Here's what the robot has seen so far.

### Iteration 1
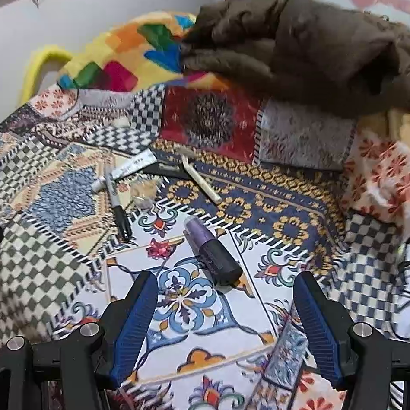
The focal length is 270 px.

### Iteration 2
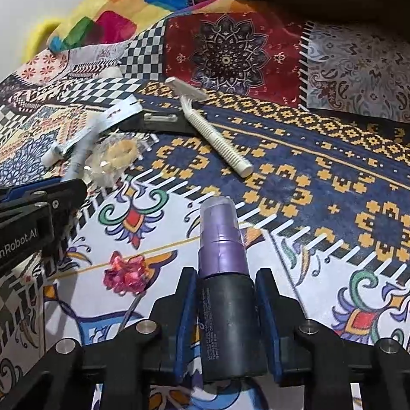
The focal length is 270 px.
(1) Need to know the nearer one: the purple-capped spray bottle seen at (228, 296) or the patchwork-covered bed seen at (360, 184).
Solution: purple-capped spray bottle
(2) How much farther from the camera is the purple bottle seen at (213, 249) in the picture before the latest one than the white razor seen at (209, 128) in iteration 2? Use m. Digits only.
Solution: 0.074
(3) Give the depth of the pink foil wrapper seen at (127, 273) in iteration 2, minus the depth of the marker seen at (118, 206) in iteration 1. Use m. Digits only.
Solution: -0.176
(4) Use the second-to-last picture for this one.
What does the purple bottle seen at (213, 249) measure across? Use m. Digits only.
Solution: 0.026
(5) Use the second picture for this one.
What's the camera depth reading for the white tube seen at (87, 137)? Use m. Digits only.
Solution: 0.202
